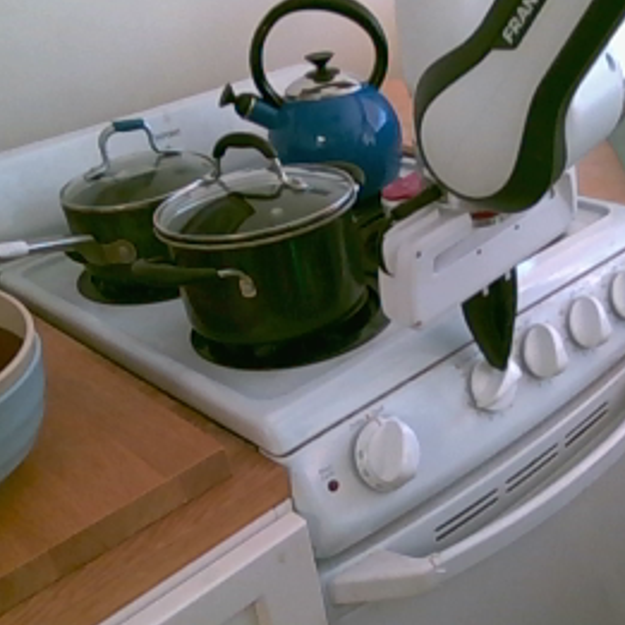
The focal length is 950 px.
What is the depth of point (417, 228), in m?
0.692
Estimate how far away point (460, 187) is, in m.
0.563
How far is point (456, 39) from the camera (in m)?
0.618
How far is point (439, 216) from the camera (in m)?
0.701
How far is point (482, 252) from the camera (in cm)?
74.0
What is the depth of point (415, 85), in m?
0.652
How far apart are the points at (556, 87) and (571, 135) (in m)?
0.050
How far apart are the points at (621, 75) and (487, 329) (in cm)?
26.6
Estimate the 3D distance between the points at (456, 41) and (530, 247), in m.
0.204
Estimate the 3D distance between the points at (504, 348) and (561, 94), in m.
0.336
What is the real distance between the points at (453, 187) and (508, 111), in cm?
6.3
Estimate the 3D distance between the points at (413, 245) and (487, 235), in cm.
8.1
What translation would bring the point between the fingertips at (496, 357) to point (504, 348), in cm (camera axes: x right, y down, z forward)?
0.5, -0.7, -1.7
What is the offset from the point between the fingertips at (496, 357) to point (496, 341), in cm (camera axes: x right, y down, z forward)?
-0.2, -1.3, -2.8
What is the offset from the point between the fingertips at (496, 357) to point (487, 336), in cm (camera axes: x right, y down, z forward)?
-1.0, -1.7, -3.3
